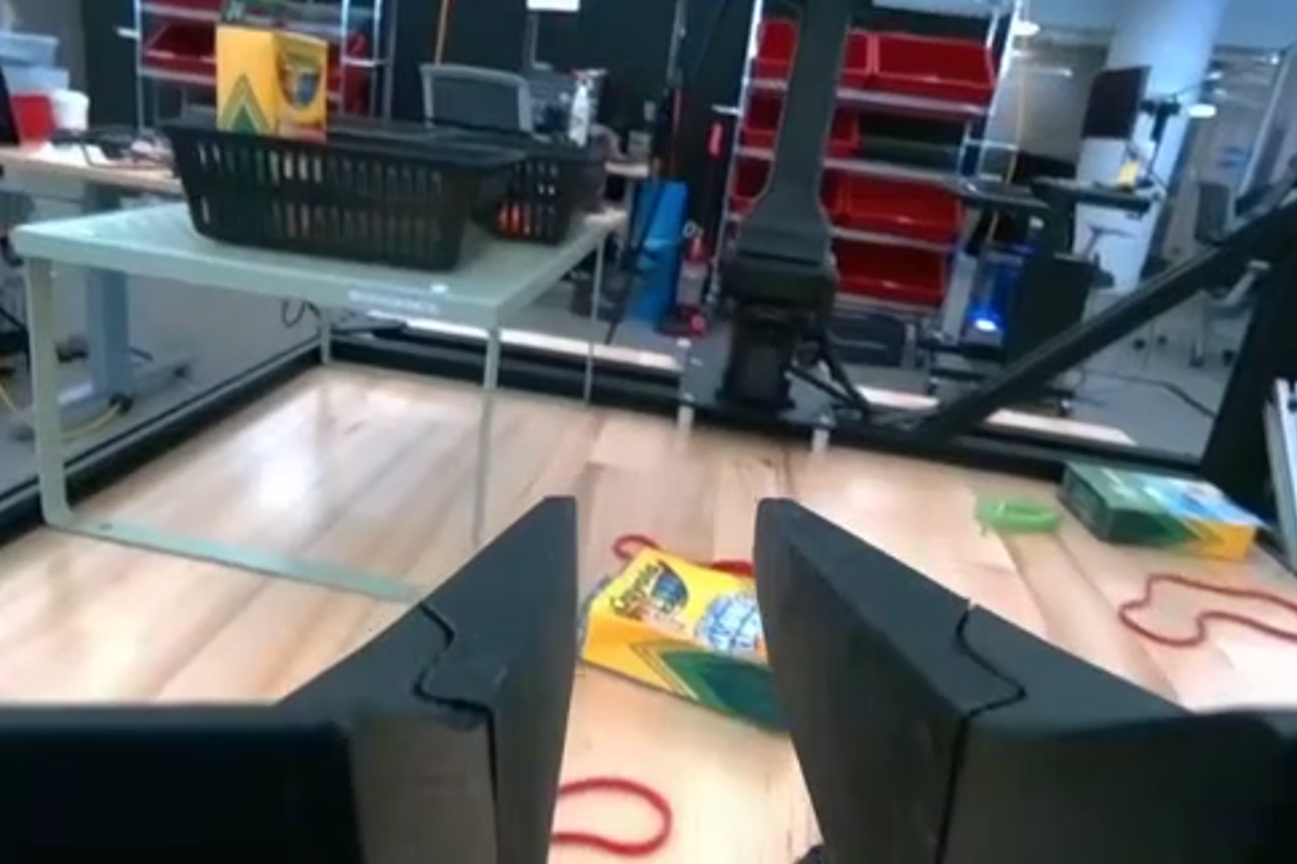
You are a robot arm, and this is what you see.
> The black basket at x=375, y=196 — real length? I need it in cm. Return JSON.
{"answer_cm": 14.8}
> gripper aperture needed for the black basket at x=375, y=196? I need it in cm. Return JSON.
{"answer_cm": 5.5}
> How far does the yellow-green crayon box at x=672, y=627 lie from the point of view of this shot? I need it in cm. Return JSON.
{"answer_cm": 37.8}
> How far is the black basket at x=375, y=196 from the yellow-green crayon box at x=672, y=627? I need it in cm. Return JSON.
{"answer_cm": 23.2}
